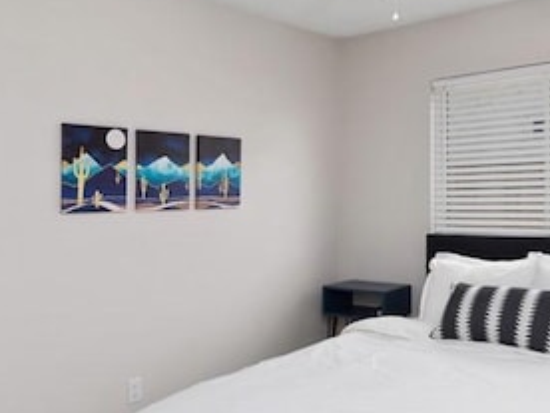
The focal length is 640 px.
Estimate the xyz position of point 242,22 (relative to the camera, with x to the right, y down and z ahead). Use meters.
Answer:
(-0.18, -1.11, 3.93)

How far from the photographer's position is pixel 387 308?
3.95 meters

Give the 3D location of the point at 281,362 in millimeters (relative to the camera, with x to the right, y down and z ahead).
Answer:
(43, 661, 2767)

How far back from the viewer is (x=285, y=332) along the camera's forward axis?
420 cm

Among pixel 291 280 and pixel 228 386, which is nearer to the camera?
pixel 228 386

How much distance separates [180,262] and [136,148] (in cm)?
66

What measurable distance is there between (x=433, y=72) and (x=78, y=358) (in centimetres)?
260

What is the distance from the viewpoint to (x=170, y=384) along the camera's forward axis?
11.8ft

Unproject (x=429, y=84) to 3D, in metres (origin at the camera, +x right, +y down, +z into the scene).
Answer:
(1.00, -0.78, 4.01)

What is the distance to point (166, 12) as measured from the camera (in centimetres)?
356

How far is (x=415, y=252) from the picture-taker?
4.11 m

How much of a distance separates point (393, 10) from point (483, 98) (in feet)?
2.50

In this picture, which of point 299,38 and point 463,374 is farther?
point 299,38

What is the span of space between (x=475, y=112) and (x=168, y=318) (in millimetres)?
2152

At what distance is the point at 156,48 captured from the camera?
11.5ft

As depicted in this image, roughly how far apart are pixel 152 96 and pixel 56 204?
751 mm

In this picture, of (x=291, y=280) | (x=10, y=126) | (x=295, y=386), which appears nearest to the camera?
(x=295, y=386)

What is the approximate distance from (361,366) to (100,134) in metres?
1.69

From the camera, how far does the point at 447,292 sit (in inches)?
128

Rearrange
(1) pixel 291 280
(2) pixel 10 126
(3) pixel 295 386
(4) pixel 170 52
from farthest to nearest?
(1) pixel 291 280 → (4) pixel 170 52 → (2) pixel 10 126 → (3) pixel 295 386

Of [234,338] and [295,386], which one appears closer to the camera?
[295,386]

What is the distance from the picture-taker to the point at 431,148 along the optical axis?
4012 millimetres

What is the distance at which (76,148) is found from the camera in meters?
3.21
